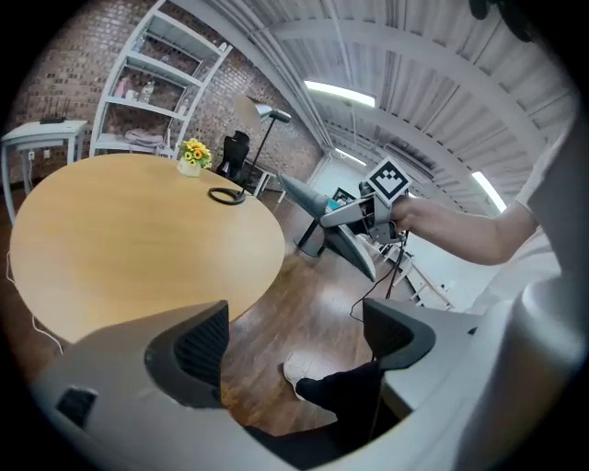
what is distance between the slipper located at (346, 240) and the spot at (305, 228)
~3.04 metres
Camera distance of the slipper located at (346, 240)?
~0.26 metres
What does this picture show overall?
A fisheye view of a brick-walled room with a round table holding a lamp and a pot of yellow flowers, as a person's arm holds a gripper device with a black-and-white marker on it.
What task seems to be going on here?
Operating hand-held grippers near a table
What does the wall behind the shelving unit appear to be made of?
Brick
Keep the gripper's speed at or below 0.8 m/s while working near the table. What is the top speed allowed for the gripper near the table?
0.8 m/s
